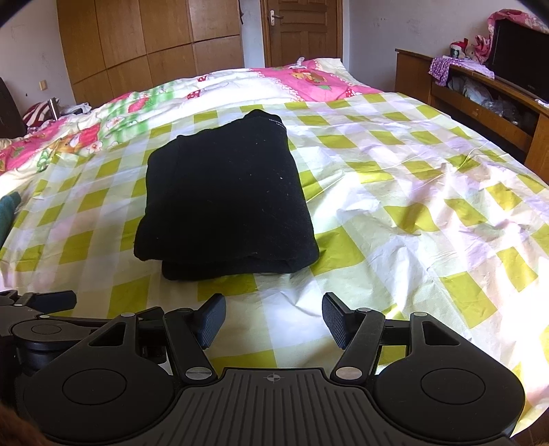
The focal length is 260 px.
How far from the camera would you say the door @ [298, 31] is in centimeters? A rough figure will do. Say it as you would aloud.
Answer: two hundred two centimetres
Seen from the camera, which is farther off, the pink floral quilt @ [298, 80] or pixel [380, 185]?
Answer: the pink floral quilt @ [298, 80]
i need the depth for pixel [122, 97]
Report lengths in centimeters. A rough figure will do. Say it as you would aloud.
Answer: eighty-one centimetres
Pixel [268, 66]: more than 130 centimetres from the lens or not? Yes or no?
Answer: yes
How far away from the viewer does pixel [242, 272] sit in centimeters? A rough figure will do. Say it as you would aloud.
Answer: twenty-three centimetres
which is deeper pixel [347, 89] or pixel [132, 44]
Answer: pixel [132, 44]
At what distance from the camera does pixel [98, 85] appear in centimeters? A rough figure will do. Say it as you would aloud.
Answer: one hundred fifty-eight centimetres
